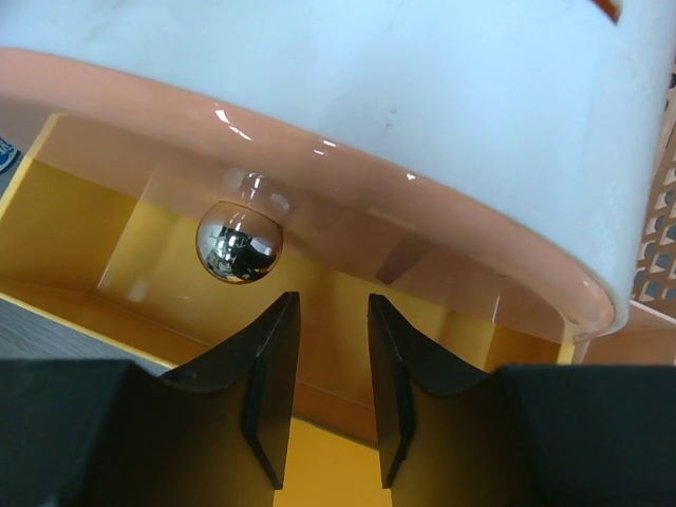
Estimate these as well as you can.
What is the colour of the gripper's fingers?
Black
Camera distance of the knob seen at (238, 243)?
104 mm
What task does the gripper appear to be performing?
The gripper appears to be approaching a drawer-like compartment, possibly to open or close it.
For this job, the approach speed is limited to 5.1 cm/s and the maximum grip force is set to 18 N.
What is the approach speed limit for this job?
5.1 cm/s
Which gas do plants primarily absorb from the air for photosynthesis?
Carbon dioxide
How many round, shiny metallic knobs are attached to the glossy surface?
There is one such knob.
